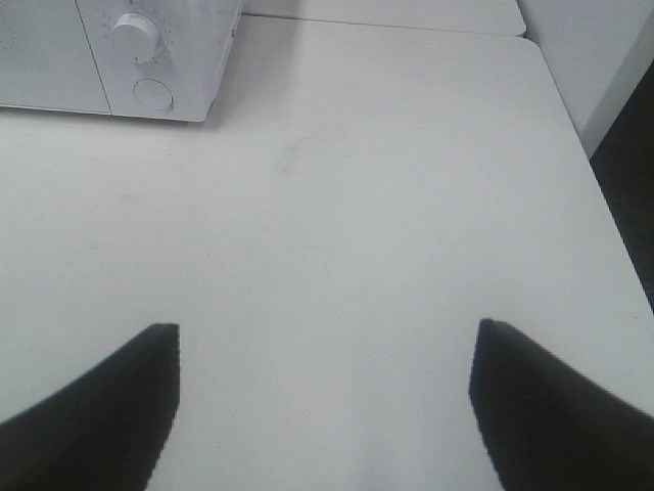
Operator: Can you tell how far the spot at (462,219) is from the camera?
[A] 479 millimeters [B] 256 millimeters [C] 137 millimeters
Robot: A
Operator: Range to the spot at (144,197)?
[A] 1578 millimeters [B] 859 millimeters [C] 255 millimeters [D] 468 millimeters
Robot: D
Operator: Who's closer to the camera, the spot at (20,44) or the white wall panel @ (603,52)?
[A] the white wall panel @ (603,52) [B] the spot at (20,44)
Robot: B
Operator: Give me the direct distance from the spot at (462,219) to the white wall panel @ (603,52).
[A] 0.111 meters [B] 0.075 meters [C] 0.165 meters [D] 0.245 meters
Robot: D
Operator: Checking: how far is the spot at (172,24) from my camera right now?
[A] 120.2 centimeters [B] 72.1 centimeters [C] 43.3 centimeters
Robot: C
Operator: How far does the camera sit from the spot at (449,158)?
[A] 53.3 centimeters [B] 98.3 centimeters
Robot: A
